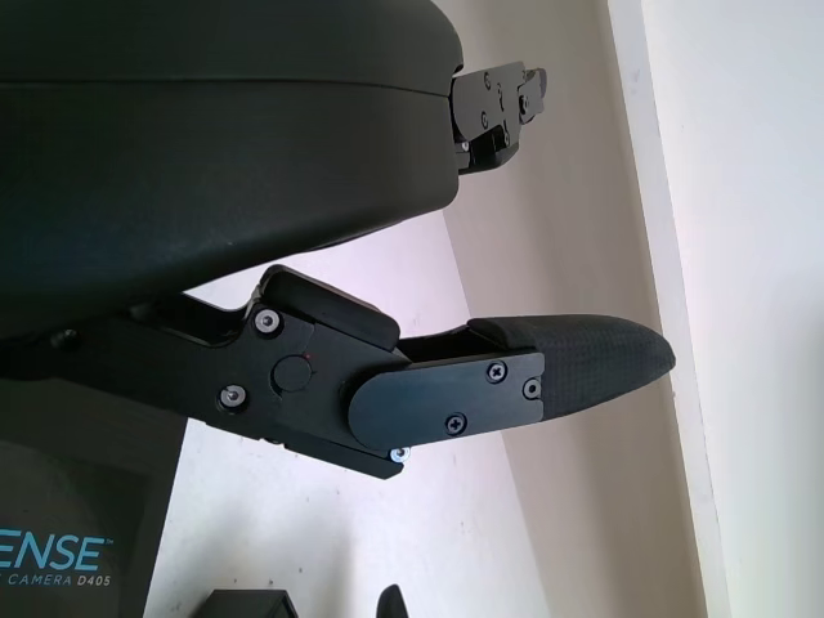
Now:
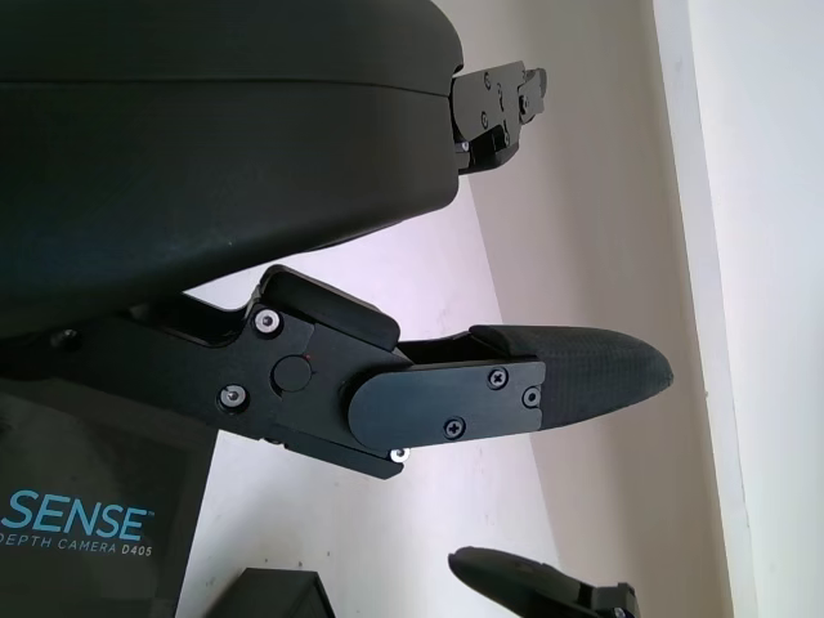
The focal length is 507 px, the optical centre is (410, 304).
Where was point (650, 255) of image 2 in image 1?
[615, 260]
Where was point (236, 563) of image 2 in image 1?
[203, 585]
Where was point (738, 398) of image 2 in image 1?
[704, 397]
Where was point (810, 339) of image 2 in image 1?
[769, 338]
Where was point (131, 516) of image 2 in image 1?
[88, 546]
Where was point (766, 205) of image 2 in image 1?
[723, 210]
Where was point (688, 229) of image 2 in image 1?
[650, 235]
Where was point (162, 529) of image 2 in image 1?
[121, 557]
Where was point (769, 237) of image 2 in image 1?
[727, 241]
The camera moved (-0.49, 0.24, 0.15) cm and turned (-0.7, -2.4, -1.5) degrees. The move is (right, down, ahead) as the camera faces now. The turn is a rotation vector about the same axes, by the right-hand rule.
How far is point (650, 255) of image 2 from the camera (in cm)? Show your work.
In image 1: (615, 260)
Lens distortion: small
Corrected for the turn = (615, 260) rotated by (0.7, 2.4, 1.5) degrees = (642, 259)
Shift in x = 642 − 650 = -8 px, too small to triangulate
Depth ≈ 32.1 cm
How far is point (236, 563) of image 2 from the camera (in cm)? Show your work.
In image 1: (203, 585)
Lens distortion: small
Corrected for the turn = (203, 585) rotated by (0.7, 2.4, 1.5) degrees = (222, 567)
Shift in x = 222 − 236 = -14 px
Pixels from centre = 222 − 410 = -188 px
Depth = (focal length × move right − pixels from centre × move ahead) ÷ shift = (507 × (-0.49) − (-188) × 0.15) ÷ (-14) = (-248.43 − (-28.2)) ÷ (-14) = -220.23 ÷ (-14) = 15.7 cm
